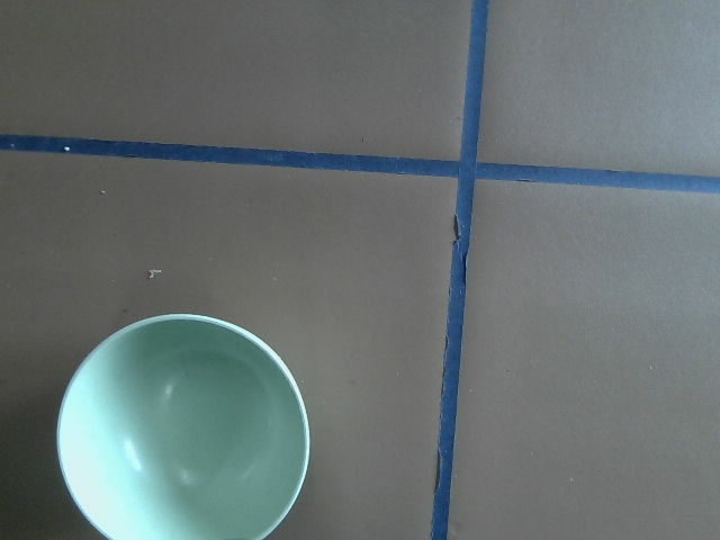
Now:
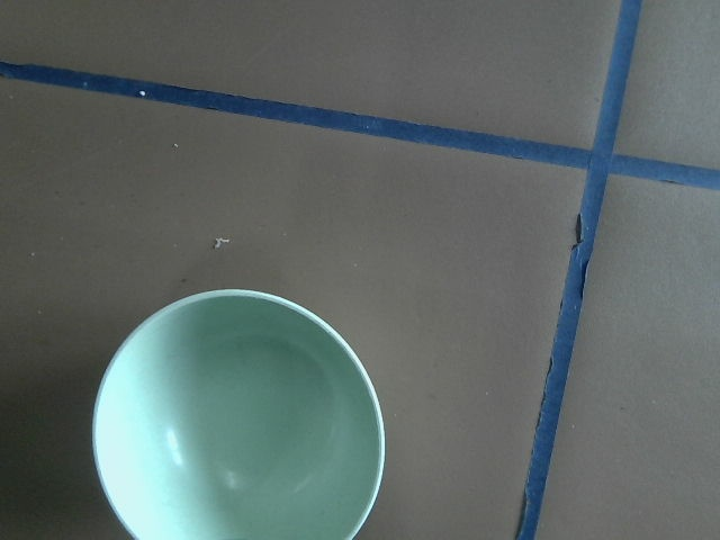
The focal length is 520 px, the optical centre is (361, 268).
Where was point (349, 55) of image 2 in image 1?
[247, 99]
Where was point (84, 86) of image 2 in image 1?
[12, 147]
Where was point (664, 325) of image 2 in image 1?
[533, 299]
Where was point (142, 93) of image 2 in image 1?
[66, 149]
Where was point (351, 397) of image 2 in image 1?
[281, 392]
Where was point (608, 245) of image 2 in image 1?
[481, 238]
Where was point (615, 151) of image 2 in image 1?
[478, 160]
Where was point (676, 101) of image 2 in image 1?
[522, 114]
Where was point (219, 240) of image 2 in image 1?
[153, 271]
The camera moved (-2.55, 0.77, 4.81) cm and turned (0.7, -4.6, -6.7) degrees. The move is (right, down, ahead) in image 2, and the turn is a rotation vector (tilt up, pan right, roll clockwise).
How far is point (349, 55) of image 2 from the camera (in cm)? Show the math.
In image 1: (247, 99)
Lens distortion: small
Without the rotation = (247, 99) rotated by (-0.7, 4.6, 6.7) degrees = (310, 99)
Parallax in y = 99 - 55 = 44 px
Pixels from centre = 99 - 268 = -169 px
Depth = (focal length × move down - pixels from centre × move ahead) / parallax = (520 × 0.77 - (-169) × 4.81) / 44 = (400.4 - (-812.89)) / 44 = 1213.29 / 44 = 27.6 cm
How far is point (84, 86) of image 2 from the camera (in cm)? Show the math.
In image 1: (12, 147)
Lens distortion: small
Without the rotation = (12, 147) rotated by (-0.7, 4.6, 6.7) degrees = (85, 124)
Parallax in y = 124 - 86 = 38 px
Pixels from centre = 124 - 268 = -144 px
Depth = (focal length × move down - pixels from centre × move ahead) / parallax = (520 × 0.77 - (-144) × 4.81) / 38 = (400.4 - (-692.64)) / 38 = 1093.04 / 38 = 28.8 cm
